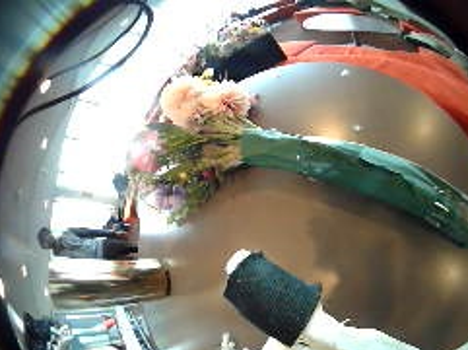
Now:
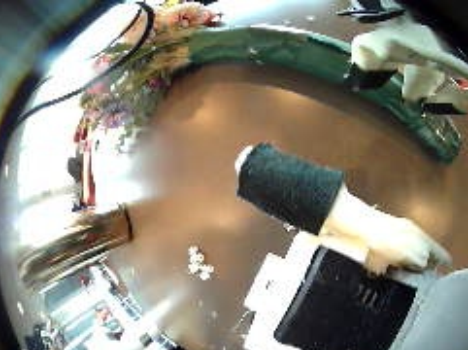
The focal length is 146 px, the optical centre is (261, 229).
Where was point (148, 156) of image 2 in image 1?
[195, 233]
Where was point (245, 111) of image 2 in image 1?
[287, 242]
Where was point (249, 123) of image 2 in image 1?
[289, 255]
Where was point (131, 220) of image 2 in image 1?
[168, 278]
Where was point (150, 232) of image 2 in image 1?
[186, 298]
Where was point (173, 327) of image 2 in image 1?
out of view
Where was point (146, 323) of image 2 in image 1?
out of view
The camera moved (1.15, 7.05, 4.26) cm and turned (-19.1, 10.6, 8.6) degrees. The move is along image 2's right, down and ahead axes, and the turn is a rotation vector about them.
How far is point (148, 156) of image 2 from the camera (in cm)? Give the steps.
Same point in image 1: (195, 233)
Lens distortion: too large to triangulate
Depth by eye ≈ 17.6 cm
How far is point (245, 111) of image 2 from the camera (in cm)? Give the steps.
Same point in image 1: (287, 242)
Lens distortion: too large to triangulate
Depth by eye ≈ 11.5 cm
